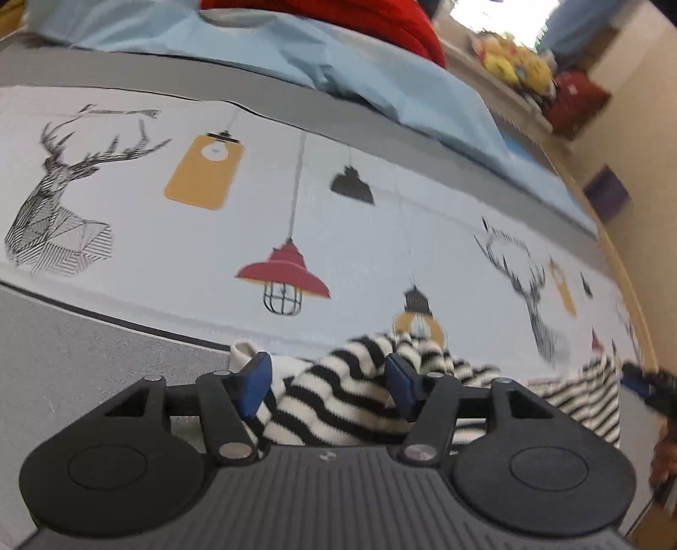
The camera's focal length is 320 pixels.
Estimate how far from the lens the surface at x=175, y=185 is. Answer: The surface at x=175, y=185 sits about 258 mm away.
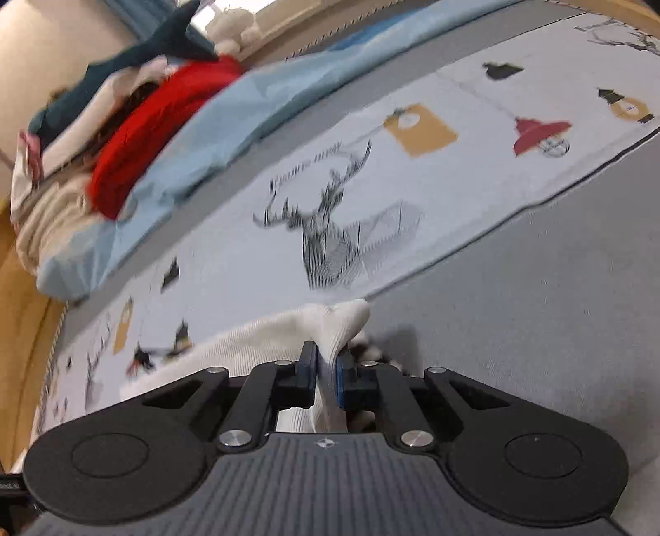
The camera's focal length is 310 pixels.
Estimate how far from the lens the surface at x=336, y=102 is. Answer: The surface at x=336, y=102 sits about 493 mm away.
